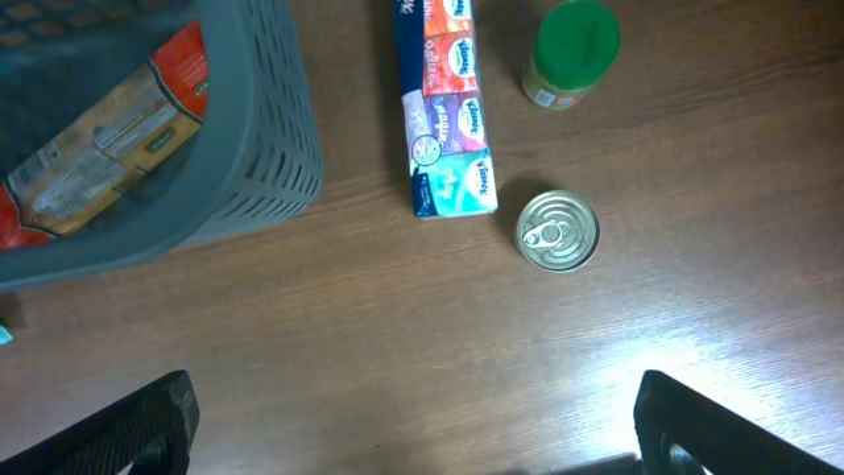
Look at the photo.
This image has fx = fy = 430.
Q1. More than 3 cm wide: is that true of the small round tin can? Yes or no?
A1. Yes.

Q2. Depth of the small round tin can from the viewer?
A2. 39.5 cm.

